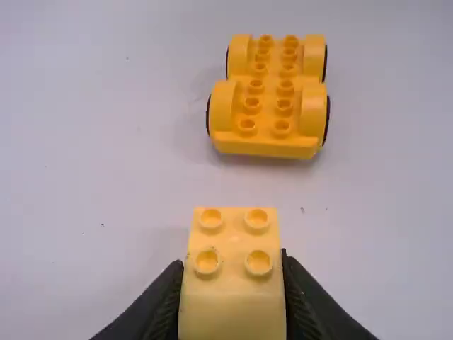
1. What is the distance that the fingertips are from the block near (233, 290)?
roughly 1.1 cm
